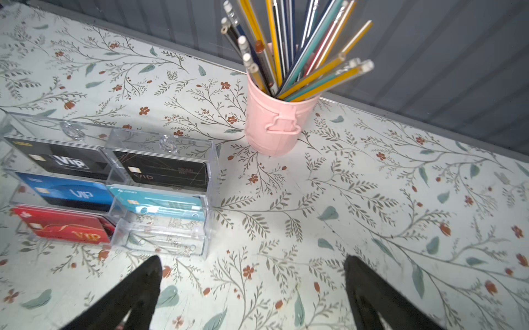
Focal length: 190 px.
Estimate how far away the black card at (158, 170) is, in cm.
19.2
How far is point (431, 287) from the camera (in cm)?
23.6
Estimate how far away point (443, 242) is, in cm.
26.1
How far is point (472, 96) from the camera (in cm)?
31.6
